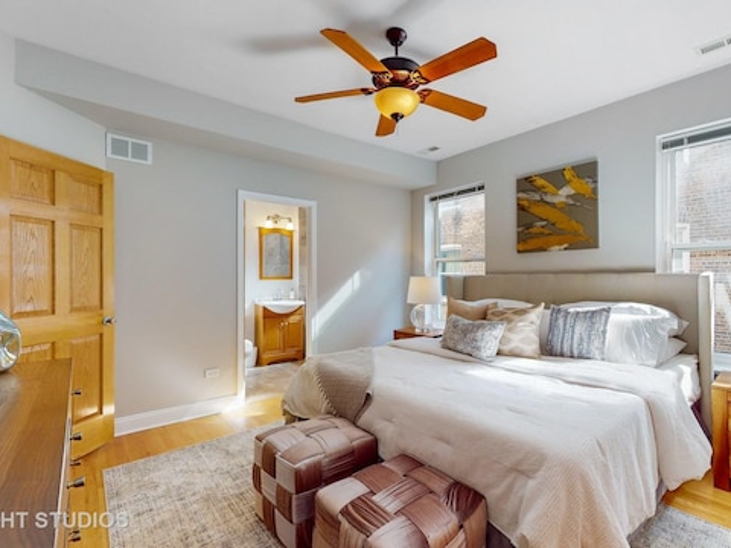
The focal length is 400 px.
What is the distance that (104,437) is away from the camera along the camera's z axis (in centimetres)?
309

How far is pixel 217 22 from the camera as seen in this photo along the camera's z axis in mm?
2332

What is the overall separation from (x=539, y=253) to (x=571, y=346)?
132 cm

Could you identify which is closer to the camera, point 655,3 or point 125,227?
point 655,3

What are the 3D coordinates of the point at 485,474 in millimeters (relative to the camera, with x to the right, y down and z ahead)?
(472, 780, 1506)

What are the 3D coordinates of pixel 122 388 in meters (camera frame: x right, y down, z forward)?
(-1.94, 0.93, 3.39)

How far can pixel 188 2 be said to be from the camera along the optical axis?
218cm

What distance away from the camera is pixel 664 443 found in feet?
5.73

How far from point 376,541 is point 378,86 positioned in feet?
7.17

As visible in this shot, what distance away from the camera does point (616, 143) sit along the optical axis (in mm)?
3096

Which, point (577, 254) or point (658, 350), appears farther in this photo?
point (577, 254)

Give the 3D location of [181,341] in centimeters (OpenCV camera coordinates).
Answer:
(-160, 60, 366)

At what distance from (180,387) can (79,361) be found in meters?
0.87

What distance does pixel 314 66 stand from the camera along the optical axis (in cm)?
274

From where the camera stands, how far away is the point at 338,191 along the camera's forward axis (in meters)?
4.59

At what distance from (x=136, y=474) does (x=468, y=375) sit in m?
2.20

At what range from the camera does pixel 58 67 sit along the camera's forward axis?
8.93ft

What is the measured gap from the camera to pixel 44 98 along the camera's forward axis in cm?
283

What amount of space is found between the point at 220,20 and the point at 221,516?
2.72 metres

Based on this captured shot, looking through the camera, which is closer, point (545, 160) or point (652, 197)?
point (652, 197)

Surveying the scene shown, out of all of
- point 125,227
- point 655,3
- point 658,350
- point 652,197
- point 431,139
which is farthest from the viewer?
point 431,139

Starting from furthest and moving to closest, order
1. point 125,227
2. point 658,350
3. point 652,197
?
point 125,227, point 652,197, point 658,350

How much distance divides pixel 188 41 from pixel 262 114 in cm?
101
